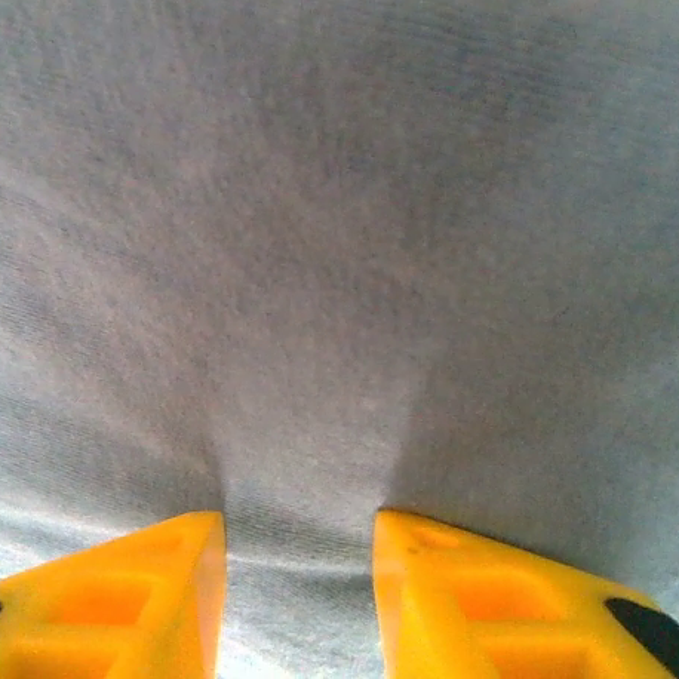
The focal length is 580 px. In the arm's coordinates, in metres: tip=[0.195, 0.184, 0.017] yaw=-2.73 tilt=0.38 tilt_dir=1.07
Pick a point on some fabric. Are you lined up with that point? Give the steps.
Fabric: pixel (297, 249)
Spot straight below the gripper: (309, 509)
Error right in the picture ≈ -0.003 m
Error up in the picture ≈ 0.049 m
Picture right, in the arm's axes = (cos(yaw), sin(yaw)) = (cos(-2.73), sin(-2.73)) = (-0.916, -0.400)
Picture up, in the arm's axes = (-sin(yaw), cos(yaw)) = (0.400, -0.916)
Move = error right × picture right + error up × picture up = -0.003 × (-0.916, -0.400) + 0.049 × (0.400, -0.916) = (0.022, -0.044) m
Target = tip + move = (0.195, 0.184) + (0.022, -0.044) = (0.217, 0.140) m
Distance to move = √(0.022² + (-0.044)²) = 0.049 m
Lined up (within 0.02 m)? 0.049 ≥ 0.02, so no
